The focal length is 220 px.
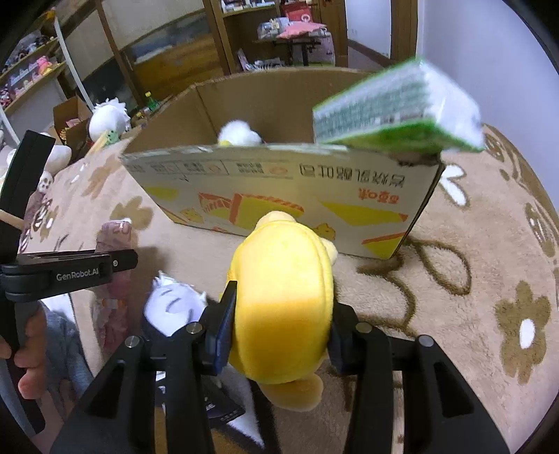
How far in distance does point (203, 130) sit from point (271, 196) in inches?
7.35

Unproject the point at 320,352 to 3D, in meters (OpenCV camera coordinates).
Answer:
(0.018, 0.051, 0.081)

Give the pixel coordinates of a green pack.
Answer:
[394,112]

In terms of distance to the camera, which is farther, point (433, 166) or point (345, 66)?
point (345, 66)

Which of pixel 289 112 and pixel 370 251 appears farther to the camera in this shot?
pixel 289 112

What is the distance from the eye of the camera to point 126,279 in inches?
6.70

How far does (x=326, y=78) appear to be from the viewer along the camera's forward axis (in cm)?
17.3

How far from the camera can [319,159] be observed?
0.102 m

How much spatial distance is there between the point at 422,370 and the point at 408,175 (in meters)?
0.087

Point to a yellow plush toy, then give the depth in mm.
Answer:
(283,301), 88 mm

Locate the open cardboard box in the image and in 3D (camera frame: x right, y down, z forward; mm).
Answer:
(279, 189), at (1, -26, 132)

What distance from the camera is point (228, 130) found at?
8.70 inches

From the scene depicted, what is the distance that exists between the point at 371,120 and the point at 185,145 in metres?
0.235

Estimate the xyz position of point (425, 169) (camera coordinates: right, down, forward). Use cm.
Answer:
(7.1, -3.0, 8.4)

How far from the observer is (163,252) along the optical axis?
220 mm

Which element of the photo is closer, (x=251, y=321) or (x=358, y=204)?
(x=251, y=321)

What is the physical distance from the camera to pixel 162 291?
0.470 feet

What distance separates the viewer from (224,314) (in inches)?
3.31

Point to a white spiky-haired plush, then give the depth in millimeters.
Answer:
(174, 306), 134 millimeters

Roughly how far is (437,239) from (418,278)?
0.154 ft

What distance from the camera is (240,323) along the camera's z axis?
0.088 meters
